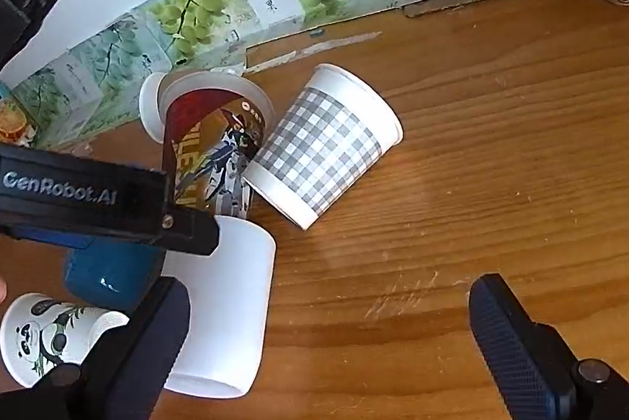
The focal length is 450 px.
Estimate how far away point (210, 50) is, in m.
0.573
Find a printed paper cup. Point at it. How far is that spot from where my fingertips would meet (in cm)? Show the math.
Where the fingertips would meet: at (335, 285), depth ~ 12.9 cm
Printed paper cup: at (338, 126), depth ~ 25.2 cm
Forward = object depth - fingertip depth = 25.2 - 12.9 = 12.3 cm
Right of the fingertips ~ 0.3 cm
Down from the fingertips ~ -5.7 cm
Distance = sqrt(forward**2 + right**2 + down**2) = sqrt(12.3**2 + 0.3**2 + (-5.7)**2) = 13.6 cm
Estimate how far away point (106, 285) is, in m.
0.266
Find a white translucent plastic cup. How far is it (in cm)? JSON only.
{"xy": [217, 364], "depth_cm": 19.3}
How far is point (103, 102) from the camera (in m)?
0.636
